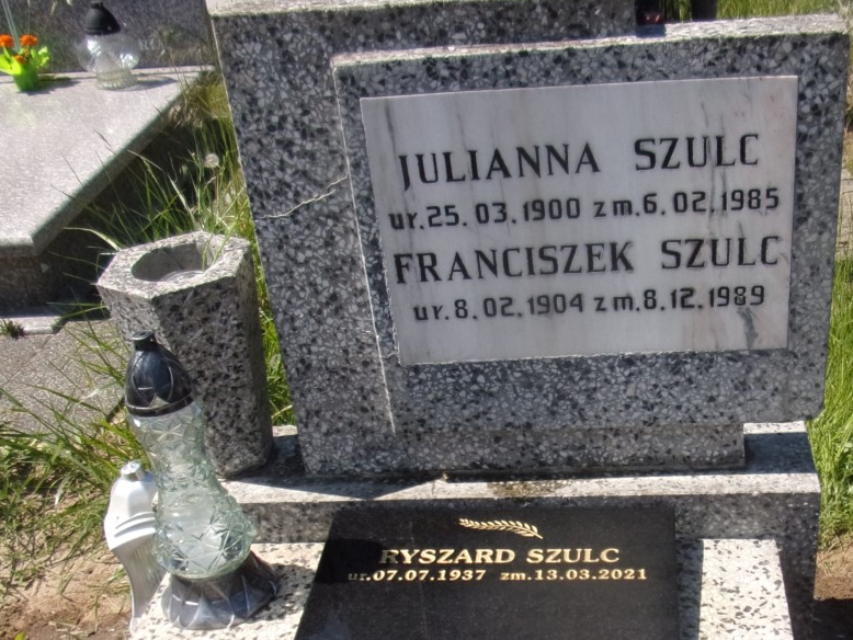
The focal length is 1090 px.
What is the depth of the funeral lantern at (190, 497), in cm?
129.5
